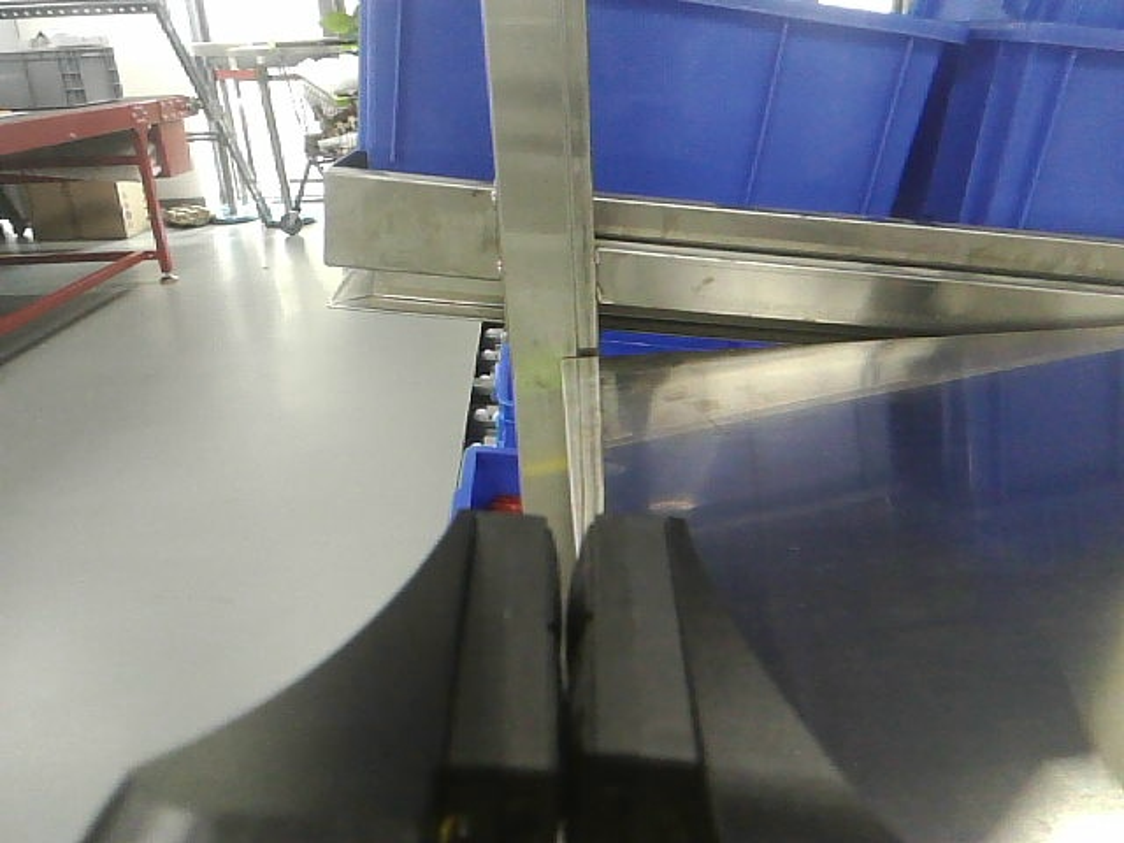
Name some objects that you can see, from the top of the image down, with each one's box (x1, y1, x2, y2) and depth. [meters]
1. blue plastic bin: [360, 0, 964, 216], 0.667 m
2. blue plastic bin: [922, 23, 1124, 237], 0.631 m
3. gray plastic crate: [0, 46, 121, 109], 3.335 m
4. blue plastic bin: [453, 446, 520, 513], 1.053 m

